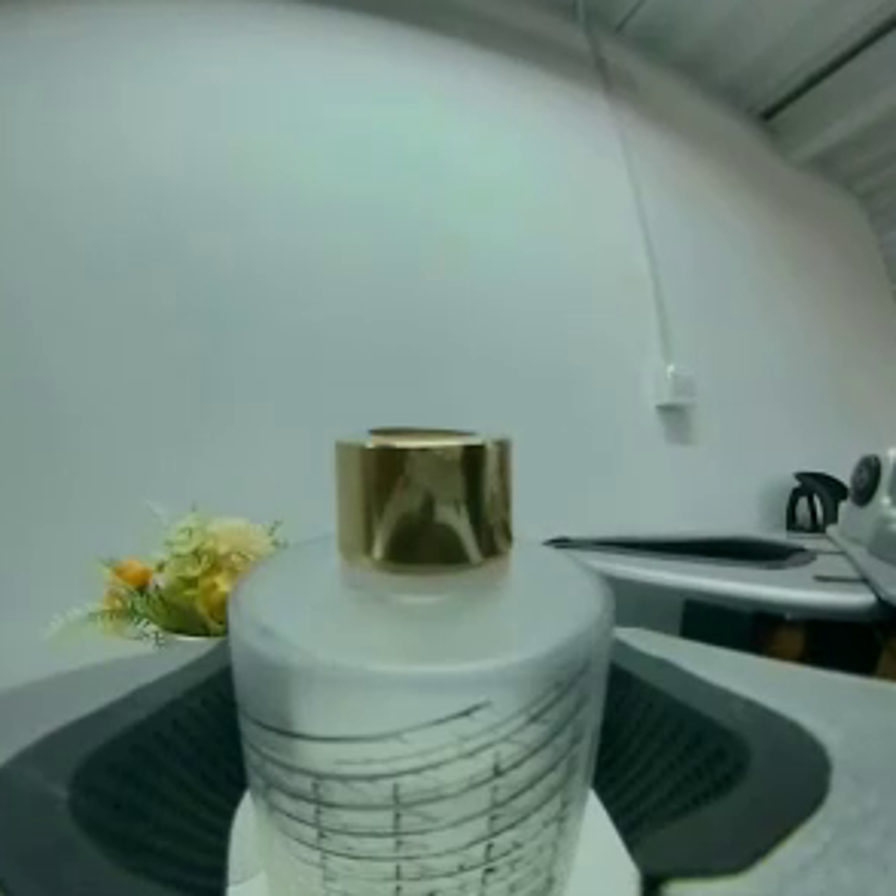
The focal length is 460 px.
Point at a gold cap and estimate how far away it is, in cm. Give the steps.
Position in the image: (425, 501)
Edge pixels: (423, 431), (423, 571)
Size in pixels = 571 - 431 = 140 px
Real size ≈ 2.1 cm
Distance from the camera = focal length * real size / size in pixels = 460 * 2.1 / 140 = 6.9 cm
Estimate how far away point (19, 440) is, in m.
0.532
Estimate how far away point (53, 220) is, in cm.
59.3
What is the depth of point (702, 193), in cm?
107.3
